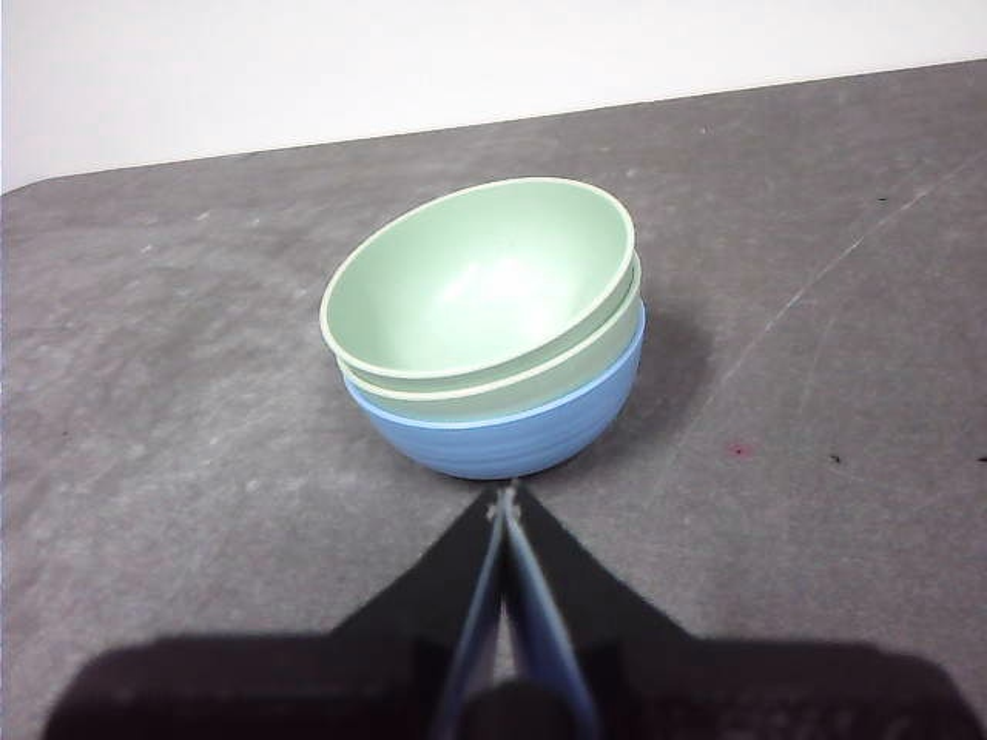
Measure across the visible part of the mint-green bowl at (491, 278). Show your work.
Actual span ≈ 12.8 cm
Opposite edges: (325, 340), (633, 230)
Span in pixels = √((633 - 325)² + (340 - 230)²) = 327 px
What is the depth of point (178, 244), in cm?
63.6
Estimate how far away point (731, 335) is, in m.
0.364
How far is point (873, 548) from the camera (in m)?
0.248
